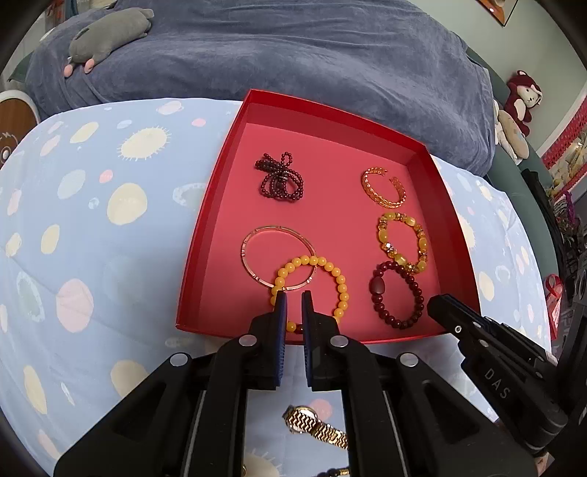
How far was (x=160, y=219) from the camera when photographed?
0.170 m

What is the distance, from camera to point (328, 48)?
2.271ft

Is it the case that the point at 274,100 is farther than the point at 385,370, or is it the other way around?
the point at 274,100

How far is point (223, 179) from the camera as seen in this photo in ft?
0.616

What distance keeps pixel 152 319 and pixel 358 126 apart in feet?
0.984

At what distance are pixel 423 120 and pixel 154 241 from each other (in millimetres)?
926

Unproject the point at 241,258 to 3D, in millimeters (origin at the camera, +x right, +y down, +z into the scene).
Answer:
(-41, 15, 171)

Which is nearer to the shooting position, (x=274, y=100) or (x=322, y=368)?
(x=322, y=368)

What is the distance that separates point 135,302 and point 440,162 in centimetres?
50.1

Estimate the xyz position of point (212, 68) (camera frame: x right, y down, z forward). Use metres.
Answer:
(-0.249, -0.519, 0.509)

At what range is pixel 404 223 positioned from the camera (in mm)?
238

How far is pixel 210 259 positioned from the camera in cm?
16.4

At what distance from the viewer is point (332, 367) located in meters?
0.068

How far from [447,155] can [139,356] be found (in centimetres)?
112.7

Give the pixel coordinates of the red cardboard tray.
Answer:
(204,235)

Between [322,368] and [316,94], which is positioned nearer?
[322,368]

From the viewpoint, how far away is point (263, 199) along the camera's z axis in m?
0.204

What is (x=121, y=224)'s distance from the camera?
0.517 feet
